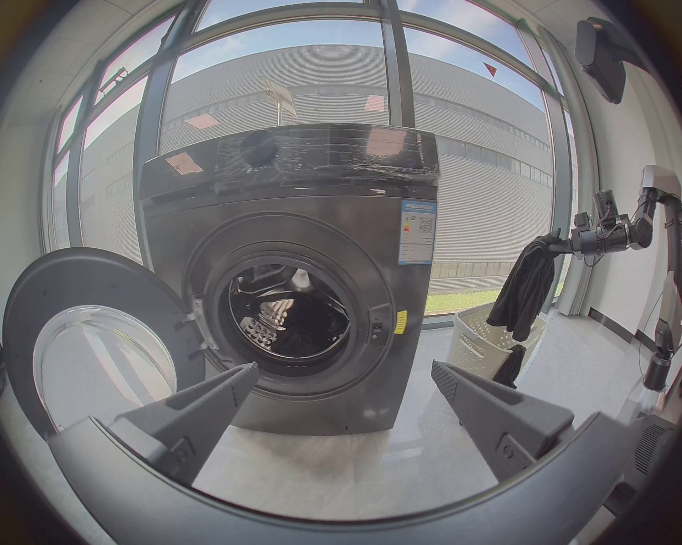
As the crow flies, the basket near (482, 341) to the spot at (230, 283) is 68.2 centimeters.
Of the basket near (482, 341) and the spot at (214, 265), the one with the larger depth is the basket near (482, 341).
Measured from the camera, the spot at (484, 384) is 5.7 centimeters away.
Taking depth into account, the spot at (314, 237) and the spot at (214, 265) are 19.9 centimeters apart.
